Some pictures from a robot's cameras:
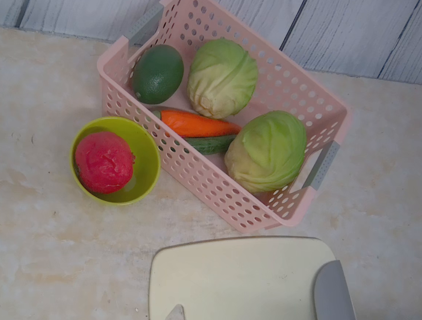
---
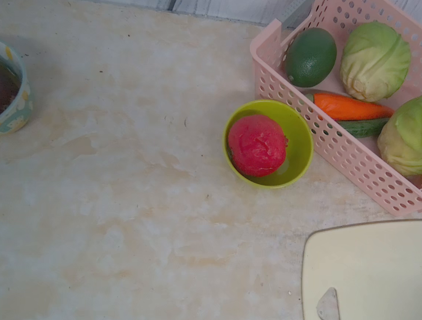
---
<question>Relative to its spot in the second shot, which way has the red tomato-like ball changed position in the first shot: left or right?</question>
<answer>left</answer>
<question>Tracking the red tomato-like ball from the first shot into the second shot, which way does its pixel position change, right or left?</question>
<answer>right</answer>
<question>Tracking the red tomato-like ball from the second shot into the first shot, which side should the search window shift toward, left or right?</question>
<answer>left</answer>
